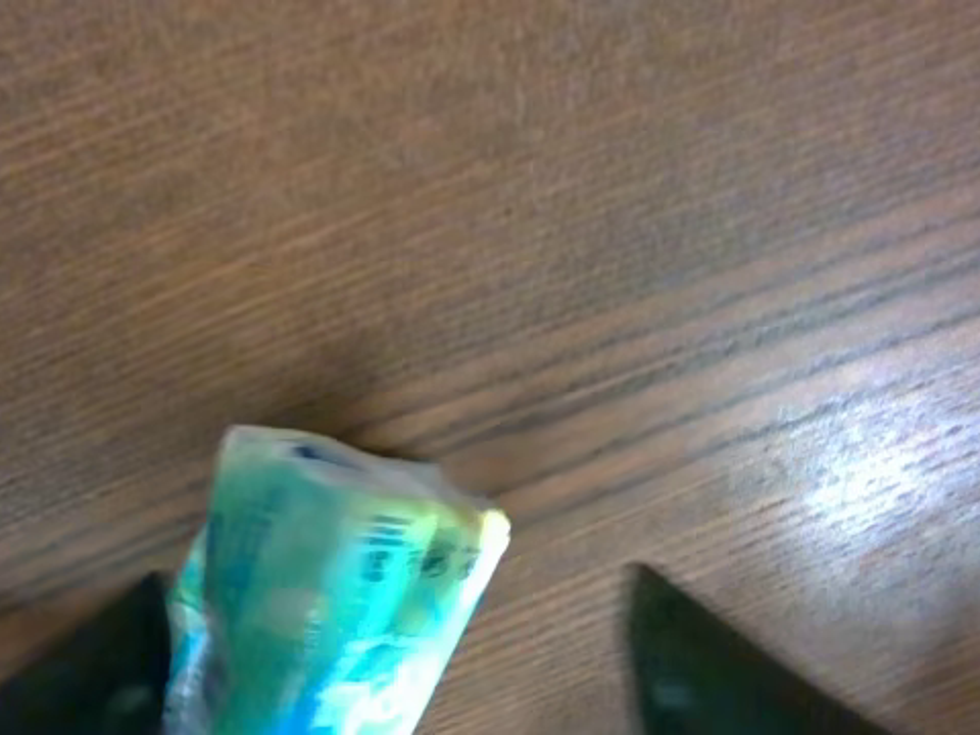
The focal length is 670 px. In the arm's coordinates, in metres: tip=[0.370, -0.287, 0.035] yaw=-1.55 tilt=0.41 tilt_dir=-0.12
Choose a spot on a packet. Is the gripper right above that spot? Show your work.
Packet: at (335, 572)
Where the gripper would land: (395, 591)
Gap right in the picture ≈ -0.009 m
Gap up in the picture ≈ 0.003 m
Picture right, in the arm's axes = (cos(yaw), sin(yaw)) = (cos(-1.55), sin(-1.55)) = (0.021, -1.000)
Picture up, in the arm's axes = (-sin(yaw), cos(yaw)) = (1.000, 0.021)
Move = gap right × picture right + gap up × picture up = -0.009 × (0.021, -1.000) + 0.003 × (1.000, 0.021) = (0.003, 0.009) m
Goal = tip + move = (0.370, -0.287) + (0.003, 0.009) = (0.373, -0.278) m
Distance to move = √(0.003² + 0.009²) = 0.009 m
Lined up (within 0.02 m)? 0.009 < 0.02, so yes
